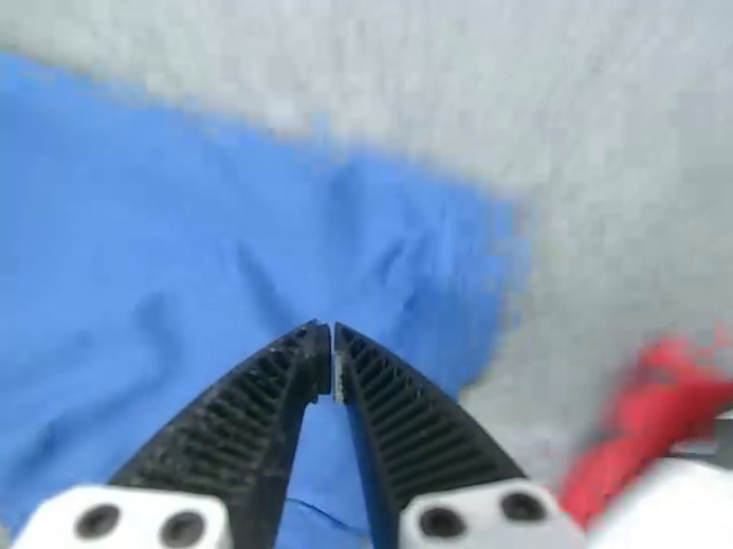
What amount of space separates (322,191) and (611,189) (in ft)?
0.333

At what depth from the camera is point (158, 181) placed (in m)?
0.178

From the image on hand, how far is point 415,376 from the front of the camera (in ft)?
0.367

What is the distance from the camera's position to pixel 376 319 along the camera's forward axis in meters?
0.186

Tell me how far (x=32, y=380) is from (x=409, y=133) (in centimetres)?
15.7

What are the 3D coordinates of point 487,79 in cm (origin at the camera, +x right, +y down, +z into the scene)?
(4.3, -6.5, 17.8)

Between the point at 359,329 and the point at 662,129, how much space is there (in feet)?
0.417

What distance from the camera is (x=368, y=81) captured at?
177 millimetres

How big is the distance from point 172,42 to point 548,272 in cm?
15.1

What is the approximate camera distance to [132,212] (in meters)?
0.178

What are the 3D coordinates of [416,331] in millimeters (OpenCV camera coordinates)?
(20, 23, 187)

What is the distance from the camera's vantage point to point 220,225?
0.180 m

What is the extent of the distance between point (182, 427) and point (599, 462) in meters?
0.149

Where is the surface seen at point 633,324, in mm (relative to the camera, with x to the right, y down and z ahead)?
(99, 20, 189)

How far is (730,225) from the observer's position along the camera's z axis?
186mm

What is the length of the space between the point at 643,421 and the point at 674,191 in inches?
3.18

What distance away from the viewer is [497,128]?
18.0 centimetres

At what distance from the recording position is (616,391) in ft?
0.627
